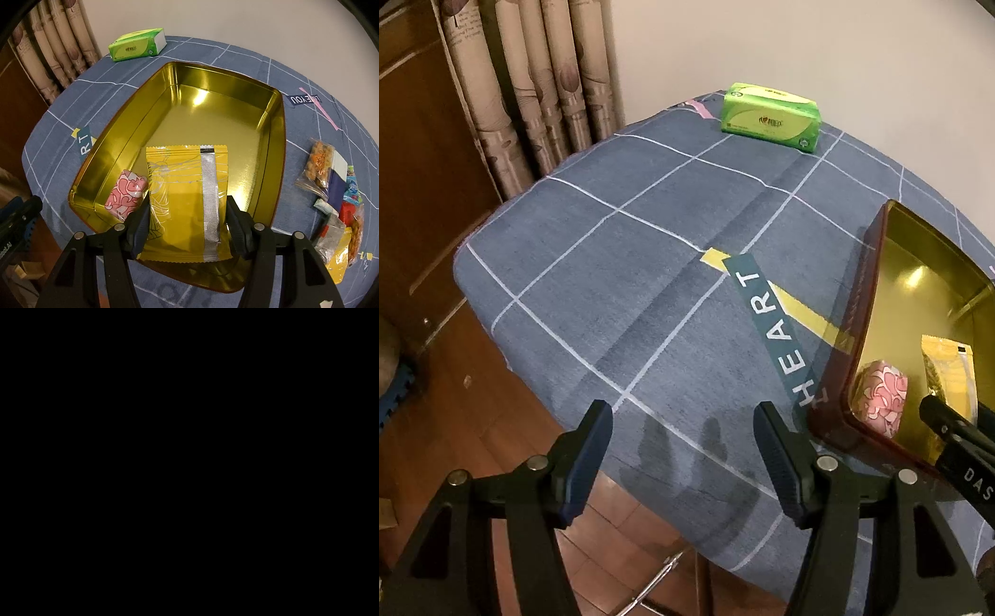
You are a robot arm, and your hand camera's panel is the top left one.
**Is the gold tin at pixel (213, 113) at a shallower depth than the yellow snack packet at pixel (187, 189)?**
No.

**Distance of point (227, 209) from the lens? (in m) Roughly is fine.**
~0.10 m.

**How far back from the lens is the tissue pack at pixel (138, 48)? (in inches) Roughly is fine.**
~10 in.

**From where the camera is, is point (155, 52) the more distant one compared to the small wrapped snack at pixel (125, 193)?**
Yes.

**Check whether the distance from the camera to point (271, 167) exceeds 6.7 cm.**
Yes.

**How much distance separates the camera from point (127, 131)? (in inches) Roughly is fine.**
~7 in.

